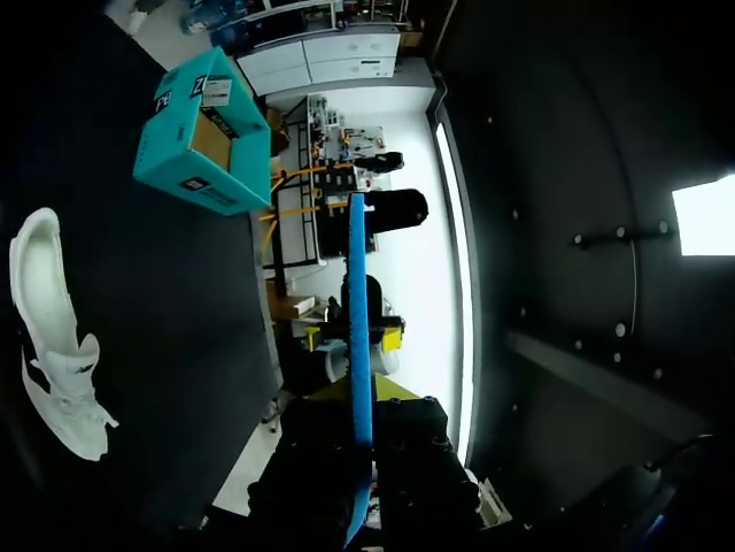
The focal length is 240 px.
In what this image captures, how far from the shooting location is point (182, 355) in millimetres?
384

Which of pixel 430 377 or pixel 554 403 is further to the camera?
pixel 430 377

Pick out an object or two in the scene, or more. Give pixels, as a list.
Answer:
- insole (360, 334)
- shoe (52, 334)

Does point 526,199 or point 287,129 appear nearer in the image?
point 526,199

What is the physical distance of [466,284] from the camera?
292.5 centimetres

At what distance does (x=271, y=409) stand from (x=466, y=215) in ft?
10.64

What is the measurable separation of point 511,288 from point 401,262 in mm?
1599

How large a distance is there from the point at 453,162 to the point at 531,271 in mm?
1754

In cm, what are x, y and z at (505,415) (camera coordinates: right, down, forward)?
(221.4, 210.6, 292.9)

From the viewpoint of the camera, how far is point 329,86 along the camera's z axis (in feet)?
8.05

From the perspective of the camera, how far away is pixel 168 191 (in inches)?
14.08

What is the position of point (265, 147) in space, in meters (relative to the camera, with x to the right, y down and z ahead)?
(-0.315, -0.424, 0.637)

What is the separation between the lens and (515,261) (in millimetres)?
2887

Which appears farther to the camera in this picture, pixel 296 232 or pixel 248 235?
pixel 296 232

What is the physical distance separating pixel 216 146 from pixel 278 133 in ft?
8.87

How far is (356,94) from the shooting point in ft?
8.74

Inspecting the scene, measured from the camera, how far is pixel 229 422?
1.602 ft

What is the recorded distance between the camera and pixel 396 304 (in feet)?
10.46
